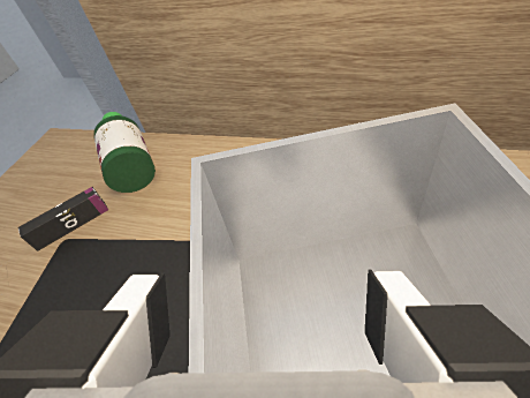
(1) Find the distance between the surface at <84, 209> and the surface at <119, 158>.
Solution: 7.2 centimetres
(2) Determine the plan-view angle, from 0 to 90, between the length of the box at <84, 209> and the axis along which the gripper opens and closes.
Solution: 37°
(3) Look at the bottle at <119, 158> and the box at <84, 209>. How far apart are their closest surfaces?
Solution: 1.4 centimetres
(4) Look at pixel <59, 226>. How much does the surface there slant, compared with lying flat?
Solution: 90°
